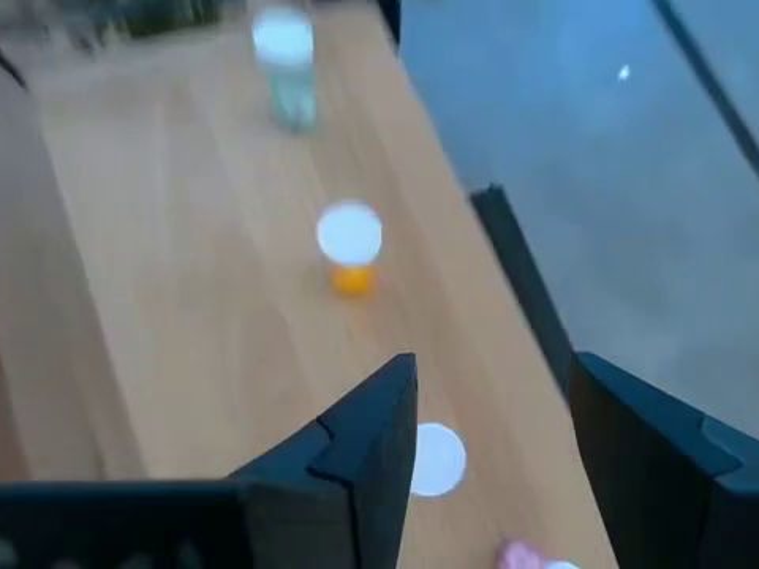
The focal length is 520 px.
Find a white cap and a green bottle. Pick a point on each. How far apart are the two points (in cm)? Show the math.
White cap: at (438, 459), depth ≈ 19.3 cm
Green bottle: at (285, 64), depth ≈ 23.4 cm
Offset across the image ≈ 18.1 cm
Depth offset = 23.4 − 19.3 = 4.1 cm
Total distance = √(offset across the image² + depth offset²) = √(18.1² + 4.1²) = 18.6 cm
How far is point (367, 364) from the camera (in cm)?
25.9
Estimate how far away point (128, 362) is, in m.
0.240
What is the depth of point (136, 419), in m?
0.234
